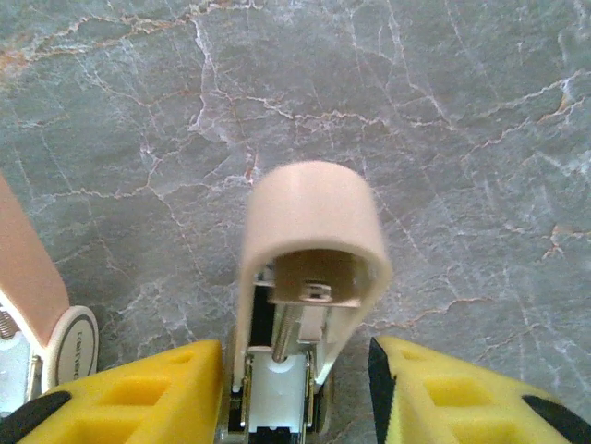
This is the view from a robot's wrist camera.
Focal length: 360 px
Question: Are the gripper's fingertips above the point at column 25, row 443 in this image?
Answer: yes

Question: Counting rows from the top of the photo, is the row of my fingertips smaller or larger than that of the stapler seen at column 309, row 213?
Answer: larger

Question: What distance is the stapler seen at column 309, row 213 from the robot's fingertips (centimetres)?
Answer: approx. 6 centimetres

